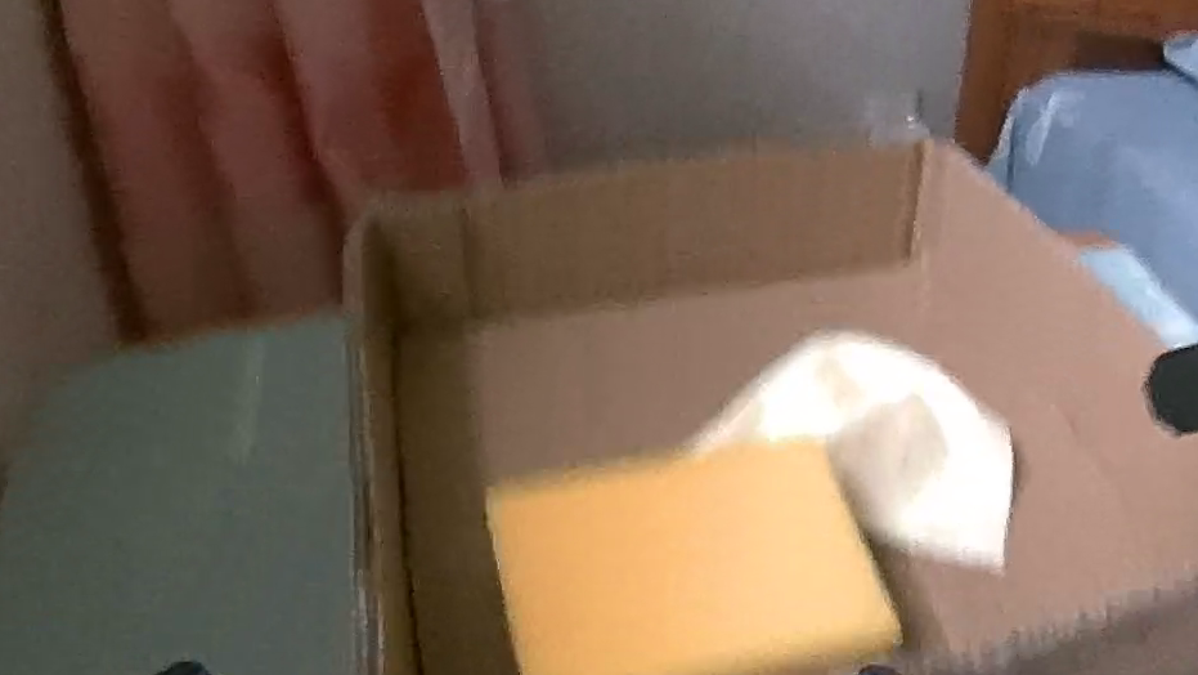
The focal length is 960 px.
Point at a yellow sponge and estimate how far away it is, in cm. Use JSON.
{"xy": [654, 582], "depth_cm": 25.4}
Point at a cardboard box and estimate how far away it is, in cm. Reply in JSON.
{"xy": [589, 316], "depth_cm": 41.5}
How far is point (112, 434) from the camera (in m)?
0.39
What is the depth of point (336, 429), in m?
0.38
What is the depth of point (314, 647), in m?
0.31
